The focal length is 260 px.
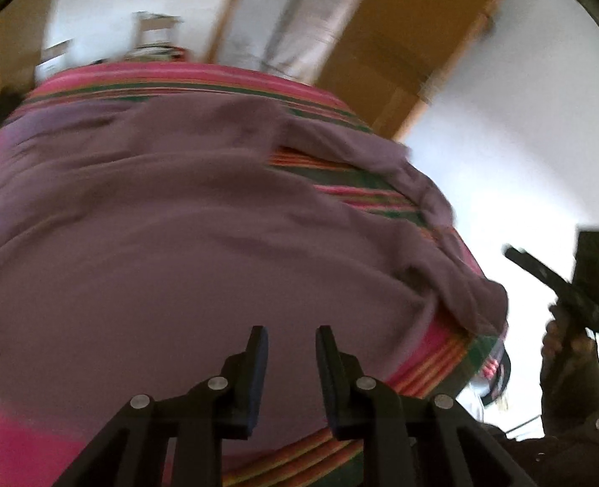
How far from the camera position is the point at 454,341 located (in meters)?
0.24

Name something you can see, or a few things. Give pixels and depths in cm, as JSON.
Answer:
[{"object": "garment", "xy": [195, 256], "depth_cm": 17.1}]

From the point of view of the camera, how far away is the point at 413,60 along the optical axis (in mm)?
906

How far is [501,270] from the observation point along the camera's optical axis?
93.0 cm

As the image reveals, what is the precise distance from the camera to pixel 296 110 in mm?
457

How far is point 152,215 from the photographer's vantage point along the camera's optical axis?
17.4 centimetres

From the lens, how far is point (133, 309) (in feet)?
0.43

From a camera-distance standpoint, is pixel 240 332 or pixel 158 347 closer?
pixel 158 347

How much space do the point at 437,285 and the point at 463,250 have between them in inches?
8.68

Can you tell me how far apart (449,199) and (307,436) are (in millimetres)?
1304

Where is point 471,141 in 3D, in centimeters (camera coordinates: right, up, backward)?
(83.1, 51.1, -98.1)

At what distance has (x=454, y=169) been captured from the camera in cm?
108.6

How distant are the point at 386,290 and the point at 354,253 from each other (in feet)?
0.15

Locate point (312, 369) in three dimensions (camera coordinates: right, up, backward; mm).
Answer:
(9, -84, -158)

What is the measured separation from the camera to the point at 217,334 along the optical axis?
14.8 cm

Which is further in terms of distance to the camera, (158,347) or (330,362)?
(158,347)

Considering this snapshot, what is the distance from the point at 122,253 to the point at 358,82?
5.044 feet

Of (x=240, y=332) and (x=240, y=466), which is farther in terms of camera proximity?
(x=240, y=332)
